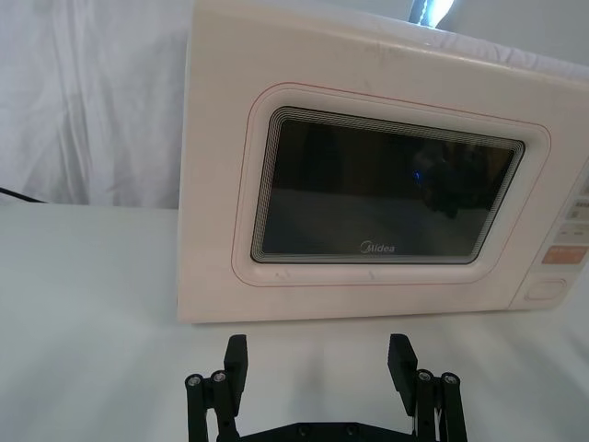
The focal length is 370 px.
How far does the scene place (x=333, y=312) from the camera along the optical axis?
1.107 ft

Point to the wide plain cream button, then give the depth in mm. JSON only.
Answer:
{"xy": [545, 288], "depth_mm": 403}

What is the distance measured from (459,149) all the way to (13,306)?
15.55 inches

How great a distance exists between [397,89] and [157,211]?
0.377 meters

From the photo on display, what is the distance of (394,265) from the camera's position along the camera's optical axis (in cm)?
33.8

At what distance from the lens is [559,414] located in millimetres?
298

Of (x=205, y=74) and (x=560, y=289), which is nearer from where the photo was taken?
(x=205, y=74)

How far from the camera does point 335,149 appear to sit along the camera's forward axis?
266 millimetres

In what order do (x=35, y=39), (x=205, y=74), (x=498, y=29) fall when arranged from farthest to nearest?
1. (x=498, y=29)
2. (x=35, y=39)
3. (x=205, y=74)

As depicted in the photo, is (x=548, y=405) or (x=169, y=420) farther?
(x=548, y=405)

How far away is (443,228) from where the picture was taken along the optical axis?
1.095 ft

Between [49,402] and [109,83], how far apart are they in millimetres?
409

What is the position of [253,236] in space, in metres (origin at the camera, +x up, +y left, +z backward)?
(-0.011, 0.034, -0.282)

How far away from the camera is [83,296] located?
1.085 feet

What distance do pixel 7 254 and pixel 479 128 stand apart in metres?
0.457

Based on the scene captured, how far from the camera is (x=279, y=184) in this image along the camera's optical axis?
268 millimetres

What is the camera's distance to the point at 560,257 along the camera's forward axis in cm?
38.3

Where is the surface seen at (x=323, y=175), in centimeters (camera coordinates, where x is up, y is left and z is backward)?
(3.5, -2.0, -27.4)
